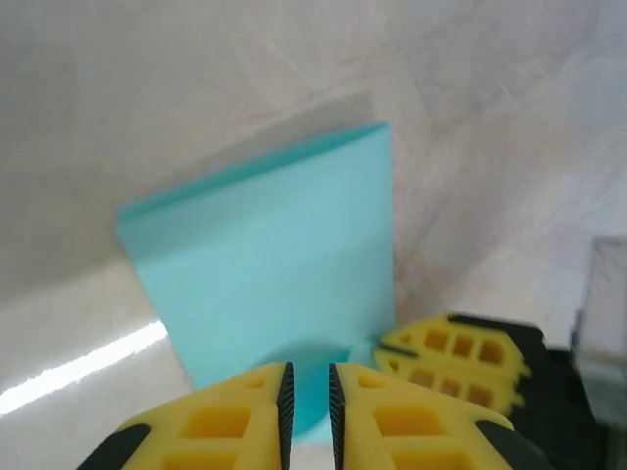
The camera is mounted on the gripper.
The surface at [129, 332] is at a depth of 4 in.
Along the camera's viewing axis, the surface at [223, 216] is 5 in out.
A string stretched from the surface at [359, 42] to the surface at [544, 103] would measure 6 in.
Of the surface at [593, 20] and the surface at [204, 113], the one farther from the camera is the surface at [593, 20].
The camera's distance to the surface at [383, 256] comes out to 7 in.
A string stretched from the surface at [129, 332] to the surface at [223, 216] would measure 2 in.
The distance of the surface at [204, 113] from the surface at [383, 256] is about 4 in.
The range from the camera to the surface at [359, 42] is 5 in.
